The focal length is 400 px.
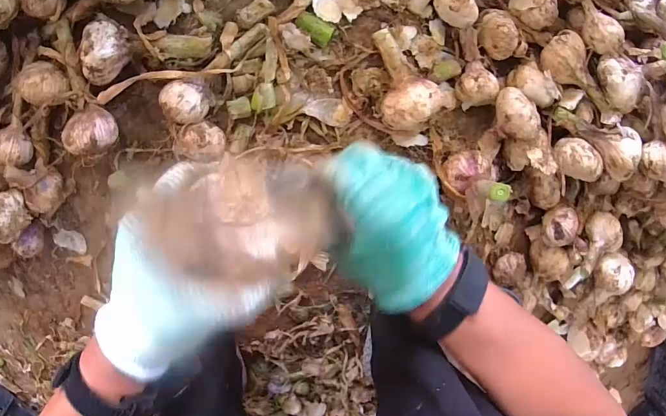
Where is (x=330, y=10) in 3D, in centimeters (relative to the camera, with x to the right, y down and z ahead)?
(0.3, -18.3, 33.4)

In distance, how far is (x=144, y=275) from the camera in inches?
6.36

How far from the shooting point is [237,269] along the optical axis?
16.2 cm

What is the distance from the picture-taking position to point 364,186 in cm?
20.9

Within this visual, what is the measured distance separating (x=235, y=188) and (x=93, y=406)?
14.5 cm

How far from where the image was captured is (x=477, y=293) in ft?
0.797

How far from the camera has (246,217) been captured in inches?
6.94

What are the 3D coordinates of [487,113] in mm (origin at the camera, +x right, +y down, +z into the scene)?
(170, -105, 401)

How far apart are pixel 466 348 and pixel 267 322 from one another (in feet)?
0.848

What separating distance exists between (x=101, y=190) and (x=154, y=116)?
3.71 inches

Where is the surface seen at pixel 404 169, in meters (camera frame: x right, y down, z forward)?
(0.042, -0.023, 0.232)

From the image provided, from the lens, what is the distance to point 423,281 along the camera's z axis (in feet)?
0.751

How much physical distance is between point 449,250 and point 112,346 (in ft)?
0.677

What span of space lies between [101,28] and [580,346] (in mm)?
716

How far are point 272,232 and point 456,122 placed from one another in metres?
0.284

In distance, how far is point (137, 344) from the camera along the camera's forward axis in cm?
16.3

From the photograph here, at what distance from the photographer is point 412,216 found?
0.211 meters

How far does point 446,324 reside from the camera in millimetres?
248
